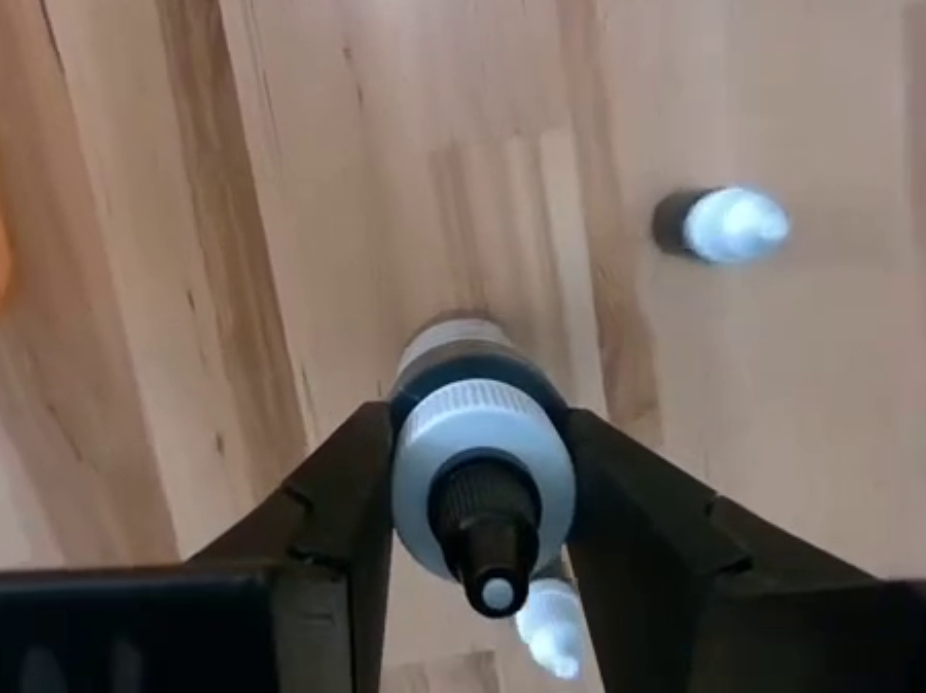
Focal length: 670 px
Side to side, the width of the white cap at pixel x=739, y=227 is about 23 mm.
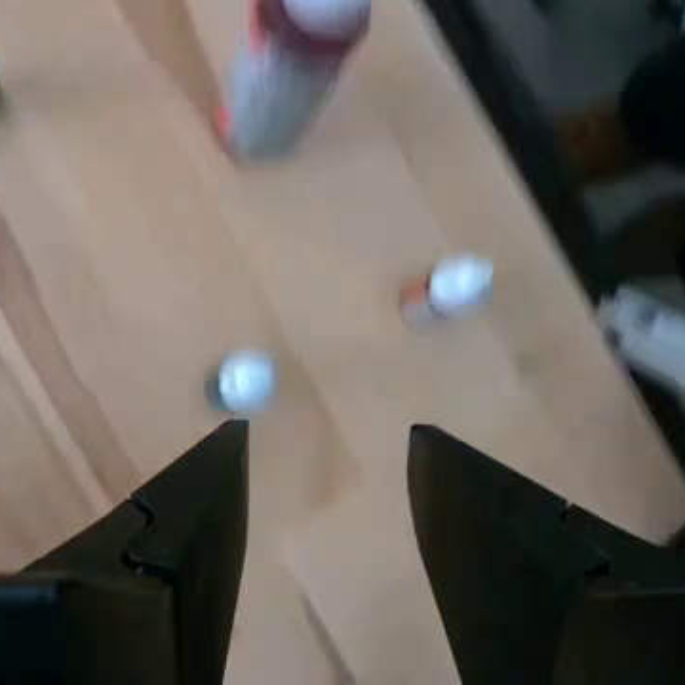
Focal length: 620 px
Side to side, the width of the tiny white-capped food-coloring bottle at pixel x=442, y=295 is about 22 mm.
